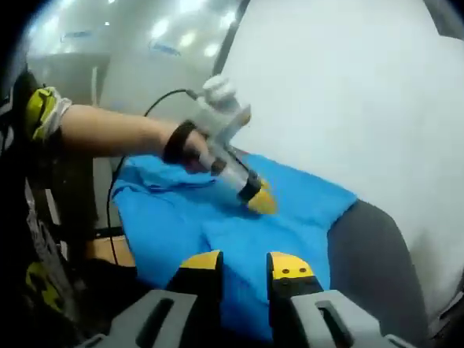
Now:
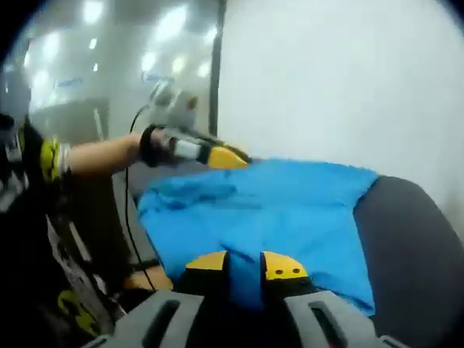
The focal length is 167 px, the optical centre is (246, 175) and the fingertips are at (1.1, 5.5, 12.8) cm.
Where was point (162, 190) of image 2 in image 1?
[142, 169]
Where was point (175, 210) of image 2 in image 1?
[154, 194]
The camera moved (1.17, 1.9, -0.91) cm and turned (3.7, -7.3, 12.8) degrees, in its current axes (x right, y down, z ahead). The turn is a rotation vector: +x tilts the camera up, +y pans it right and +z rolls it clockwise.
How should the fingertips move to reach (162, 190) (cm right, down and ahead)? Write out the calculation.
In image 1: (142, 169)
Lens distortion: too large to triangulate
Estimated depth ≈ 30.9 cm
Right of the camera ≈ -17.2 cm
Down from the camera ≈ 3.1 cm
From the fingertips = (right, down, depth) - fingertips = (-17.2, 3.1, 30.9) - (1.1, 5.5, 12.8) = (-18.3, -2.4, 18.1) cm
If I closed now, would that point be between the fingertips? no
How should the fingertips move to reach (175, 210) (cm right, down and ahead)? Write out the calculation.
In image 1: (154, 194)
Lens distortion: too large to triangulate
Estimated depth ≈ 24.6 cm
Right of the camera ≈ -11.4 cm
Down from the camera ≈ 5.6 cm
From the fingertips = (right, down, depth) - fingertips = (-11.4, 5.6, 24.6) - (1.1, 5.5, 12.8) = (-12.5, 0.1, 11.8) cm
If I closed now, would that point be between the fingertips? no
